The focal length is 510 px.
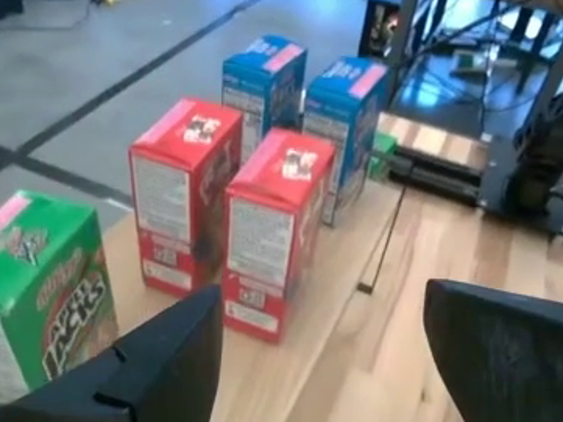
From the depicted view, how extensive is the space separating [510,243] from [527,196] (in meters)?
0.070

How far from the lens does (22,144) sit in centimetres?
213.6

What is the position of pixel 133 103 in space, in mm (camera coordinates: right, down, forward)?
(-732, -530, 2484)

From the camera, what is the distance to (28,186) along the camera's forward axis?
6.300 feet

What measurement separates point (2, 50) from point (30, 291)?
3.106 meters

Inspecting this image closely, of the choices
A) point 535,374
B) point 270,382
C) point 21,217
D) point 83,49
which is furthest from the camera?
point 83,49

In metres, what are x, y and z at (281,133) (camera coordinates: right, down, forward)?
(0.000, -0.049, 0.319)

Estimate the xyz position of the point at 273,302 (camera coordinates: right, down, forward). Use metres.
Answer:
(-0.005, 0.058, 0.315)

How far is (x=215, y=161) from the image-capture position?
0.315m

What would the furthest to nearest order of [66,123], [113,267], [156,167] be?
[66,123]
[113,267]
[156,167]

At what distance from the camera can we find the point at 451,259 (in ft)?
2.114

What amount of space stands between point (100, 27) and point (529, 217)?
3.124m

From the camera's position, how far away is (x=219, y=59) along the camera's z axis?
2.958 m

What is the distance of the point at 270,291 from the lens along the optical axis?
31.0cm

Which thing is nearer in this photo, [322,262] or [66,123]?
[322,262]

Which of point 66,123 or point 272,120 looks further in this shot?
point 66,123

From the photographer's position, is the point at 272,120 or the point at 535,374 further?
the point at 272,120

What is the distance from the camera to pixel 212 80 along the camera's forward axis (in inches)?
108.66

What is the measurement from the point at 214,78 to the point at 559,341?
9.320 feet

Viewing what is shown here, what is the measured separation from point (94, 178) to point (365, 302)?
1.681 metres

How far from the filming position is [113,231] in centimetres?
41.0

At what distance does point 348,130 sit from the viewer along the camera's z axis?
0.375 meters

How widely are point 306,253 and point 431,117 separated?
7.833ft
